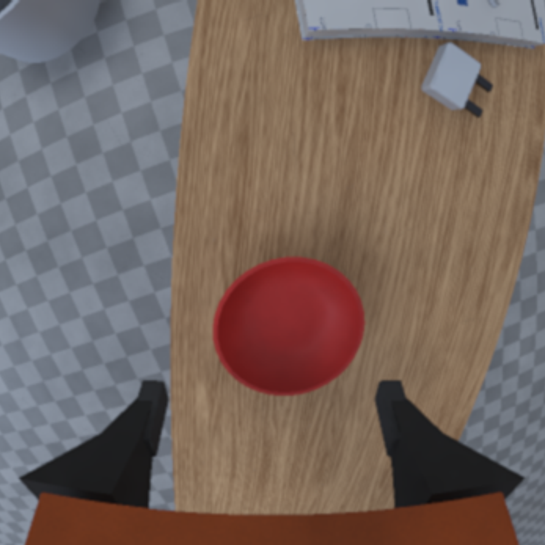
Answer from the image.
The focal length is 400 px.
how far is the plug away from the gripper tips
(in centimeters) Answer in JSON.
=> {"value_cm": 22.4}
how far is the bowl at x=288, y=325 away from the gripper tips
(in centimeters) Answer in JSON.
=> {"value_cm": 13.9}
how far is the point at x=198, y=489 away from the gripper tips
(in centimeters) Answer in JSON.
=> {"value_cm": 24.8}
how far is the point at x=296, y=80 away from the gripper tips
(in centimeters) Answer in JSON.
=> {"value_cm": 18.8}
